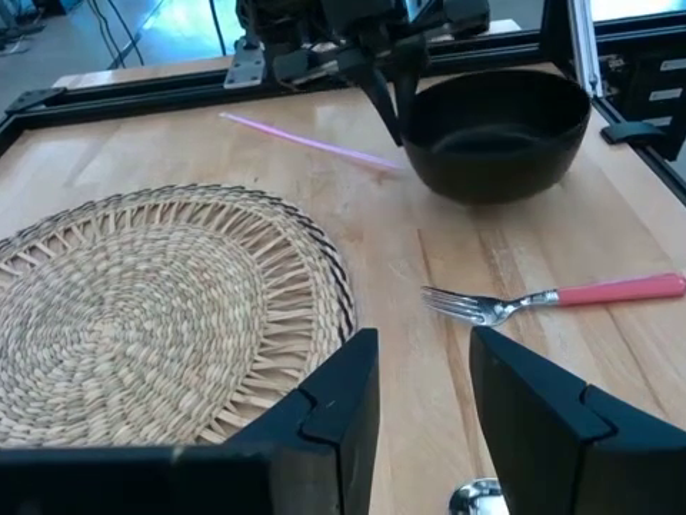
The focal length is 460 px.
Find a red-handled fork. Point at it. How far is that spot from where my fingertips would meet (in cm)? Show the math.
Where the fingertips would meet: at (421, 344), depth ≈ 11.0 cm
Red-handled fork: at (480, 309), depth ≈ 33.4 cm
Ahead = object depth - fingertip depth = 33.4 - 11.0 = 22.4 cm
Right of the fingertips ≈ 6.4 cm
Down from the fingertips ≈ 1.4 cm
Straight-line distance = √(ahead² + right² + down²) = √(22.4² + 6.4² + 1.4²) = 23.3 cm
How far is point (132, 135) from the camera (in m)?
0.584
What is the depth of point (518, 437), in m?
0.079
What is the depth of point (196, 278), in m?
0.380
